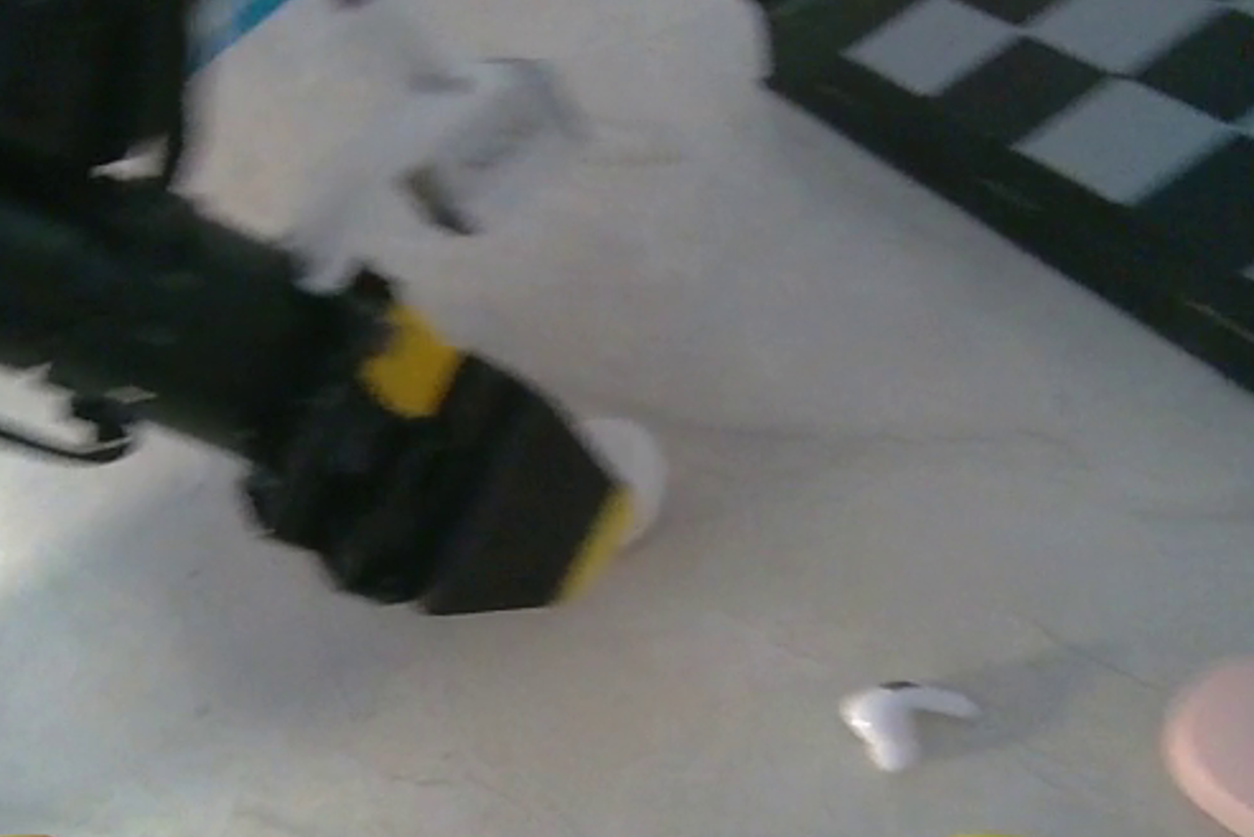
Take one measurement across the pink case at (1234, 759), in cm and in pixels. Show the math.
True span ≈ 4.0 cm
Opposite edges: (1234, 660), (1234, 833)
Span in pixels = 833 - 660 = 173 px
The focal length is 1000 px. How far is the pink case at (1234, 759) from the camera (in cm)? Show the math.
Depth = focal length × true span / span in pixels = 1000 × 4.0 / 173 = 23.1 cm
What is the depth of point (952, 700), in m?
0.268
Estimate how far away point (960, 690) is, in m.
0.275
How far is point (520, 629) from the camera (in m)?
0.332
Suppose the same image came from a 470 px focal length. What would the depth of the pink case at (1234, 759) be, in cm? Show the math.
Depth = focal length × true span / span in pixels = 470 × 4.0 / 173 = 10.9 cm
